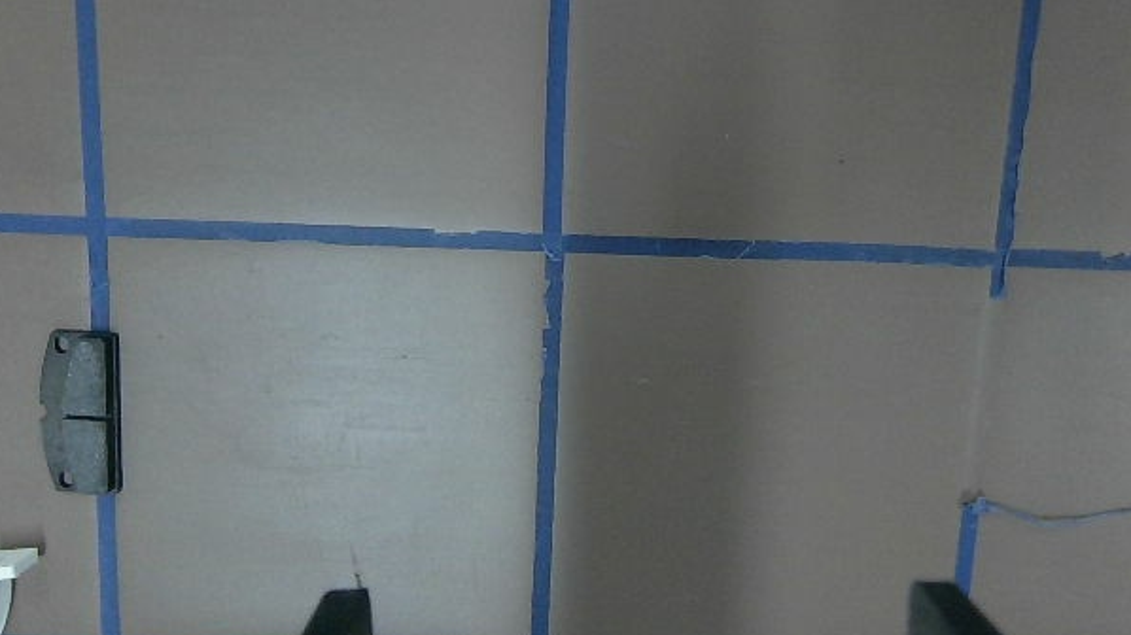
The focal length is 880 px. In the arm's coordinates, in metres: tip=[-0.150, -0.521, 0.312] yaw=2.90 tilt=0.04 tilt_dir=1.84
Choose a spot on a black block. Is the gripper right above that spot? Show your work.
Black block: pixel (82, 412)
Where the gripper would land: (578, 311)
Offset right in the picture ≈ -0.267 m
Offset up in the picture ≈ -0.051 m
Picture right, in the arm's axes = (cos(yaw), sin(yaw)) = (cos(2.90), sin(2.90)) = (-0.971, 0.239)
Picture up, in the arm's axes = (-sin(yaw), cos(yaw)) = (-0.239, -0.971)
Move = offset right × picture right + offset up × picture up = -0.267 × (-0.971, 0.239) + (-0.051) × (-0.239, -0.971) = (0.271, -0.014) m
Target = tip + move = (-0.150, -0.521) + (0.271, -0.014) = (0.121, -0.535) m
Distance to move = √(0.271² + (-0.014)²) = 0.271 m
Lined up (within 0.02 m)? 0.271 ≥ 0.02, so no
